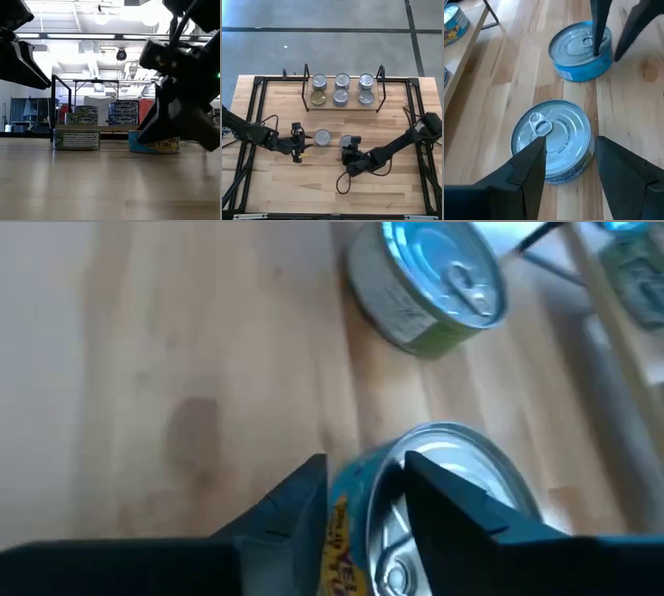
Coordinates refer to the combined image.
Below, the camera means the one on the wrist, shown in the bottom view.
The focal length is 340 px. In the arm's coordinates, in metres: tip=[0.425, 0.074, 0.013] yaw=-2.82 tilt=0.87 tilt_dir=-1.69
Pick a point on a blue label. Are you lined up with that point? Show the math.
Blue label: at (356, 484)
Where the gripper would land if it went straight down: (372, 467)
Offset right in the image ~ -0.005 m
Offset up in the image ~ -0.006 m
Image right, in the arm's axes = (cos(yaw), sin(yaw)) = (cos(-2.82), sin(-2.82)) = (-0.949, -0.316)
Image up, in the arm's axes = (-sin(yaw), cos(yaw)) = (0.316, -0.949)
Move = offset right * image right + offset up * image up = -0.005 * (-0.949, -0.316) + (-0.006) * (0.316, -0.949) = (0.003, 0.007) m
New position = tip + move = (0.425, 0.074) + (0.003, 0.007) = (0.428, 0.081) m
Length of the move = sqrt(0.003**2 + 0.007**2) = 0.008 m
Lined up (within 0.02 m)? 0.008 < 0.02, so yes
